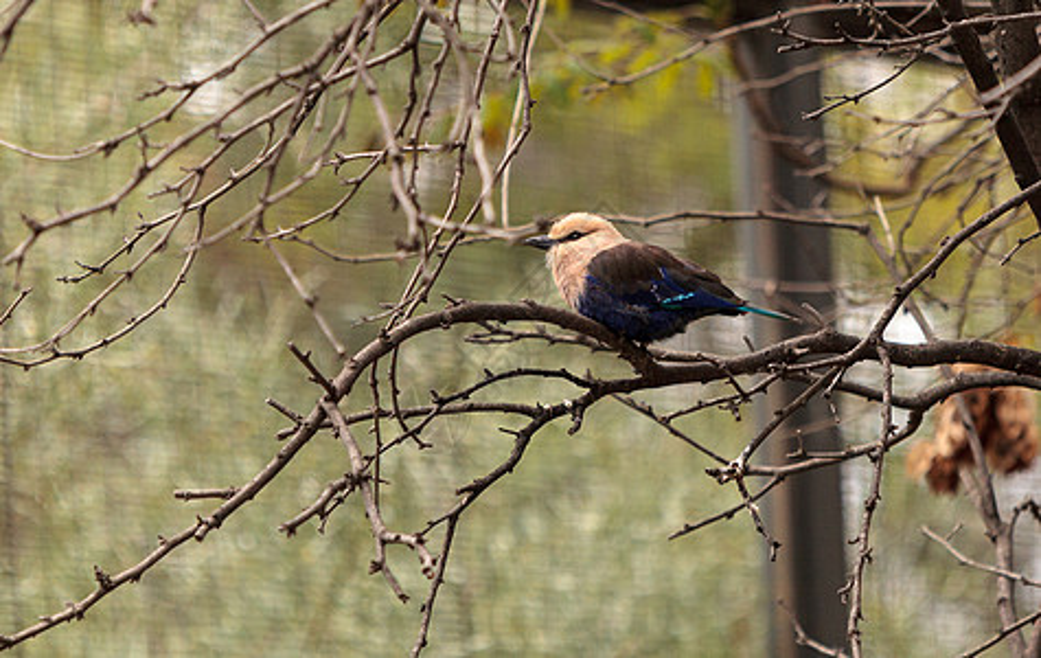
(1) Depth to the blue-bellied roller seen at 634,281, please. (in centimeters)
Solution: About 200.0 cm from the camera.
